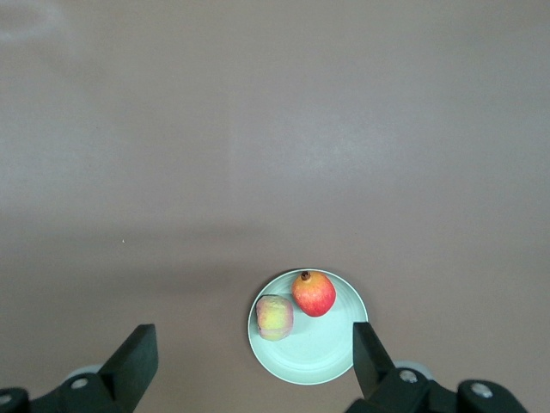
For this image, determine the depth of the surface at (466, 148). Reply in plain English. It's 60.5 centimeters away.
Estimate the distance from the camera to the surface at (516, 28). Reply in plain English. Depth: 58.7 centimeters.
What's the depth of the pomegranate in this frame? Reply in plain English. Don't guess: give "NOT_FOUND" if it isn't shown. About 55.6 centimeters from the camera.
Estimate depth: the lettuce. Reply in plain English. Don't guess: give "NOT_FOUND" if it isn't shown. NOT_FOUND
